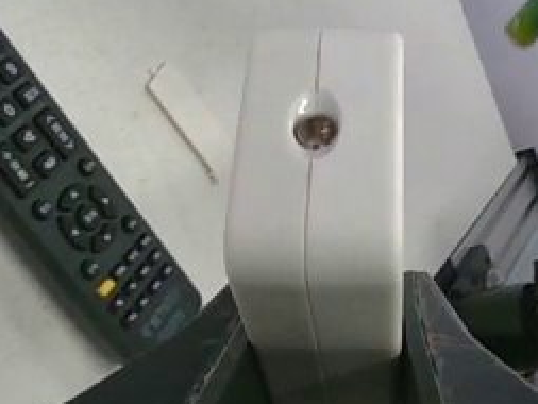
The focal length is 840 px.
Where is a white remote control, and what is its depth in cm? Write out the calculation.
Position in the image: (313, 226)
Edge pixels: (228, 282), (402, 282)
Apparent size = 402 - 228 = 174 px
True size ≈ 1.9 cm
Depth = focal length * true size / apparent size = 840 * 1.9 / 174 = 9.2 cm
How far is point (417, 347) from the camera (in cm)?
10.5
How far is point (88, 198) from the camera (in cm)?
32.0
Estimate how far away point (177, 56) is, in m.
0.420
